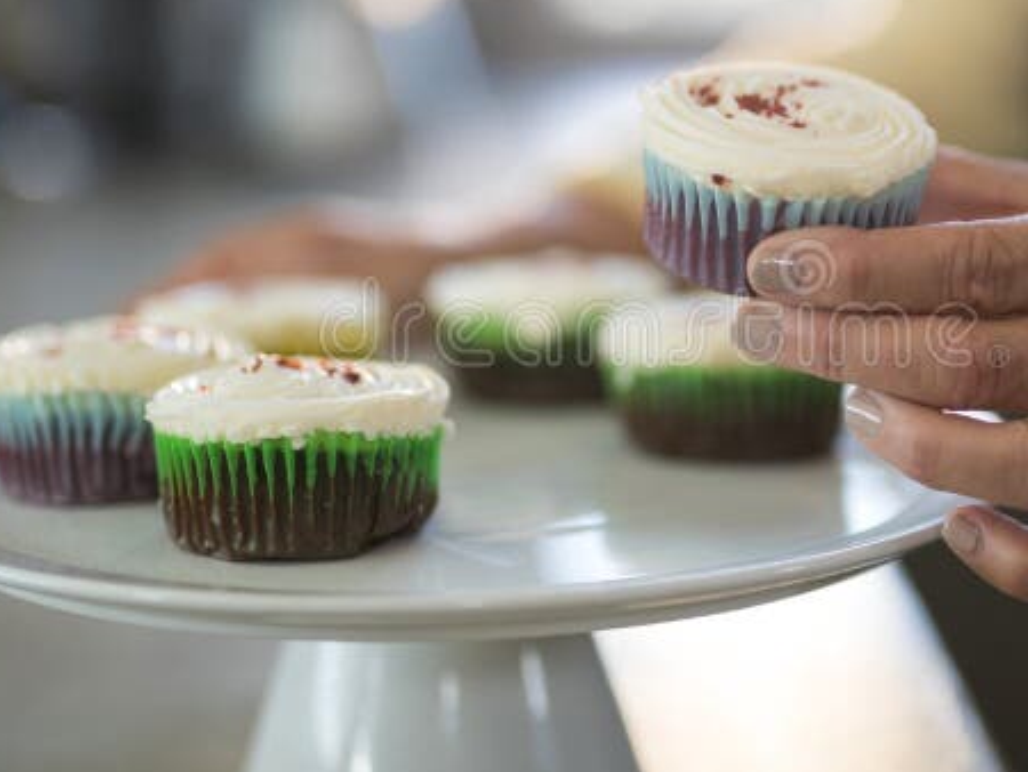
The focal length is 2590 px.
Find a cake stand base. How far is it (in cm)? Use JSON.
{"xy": [442, 754], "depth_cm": 59.8}
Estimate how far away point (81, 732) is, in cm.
65.9
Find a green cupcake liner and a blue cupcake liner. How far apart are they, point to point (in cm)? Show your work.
Green cupcake liner: pixel (295, 492), depth ≈ 62.6 cm
Blue cupcake liner: pixel (745, 220), depth ≈ 63.9 cm
Difference across the image ≈ 12.8 cm
Depth difference = 63.9 − 62.6 = 1.3 cm
Total distance = √(difference across the image² + depth difference²) = √(12.8² + 1.3²) = 12.9 cm
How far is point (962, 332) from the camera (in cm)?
59.0
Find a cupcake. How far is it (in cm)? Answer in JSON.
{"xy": [298, 455], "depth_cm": 63.2}
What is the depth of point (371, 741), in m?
0.60
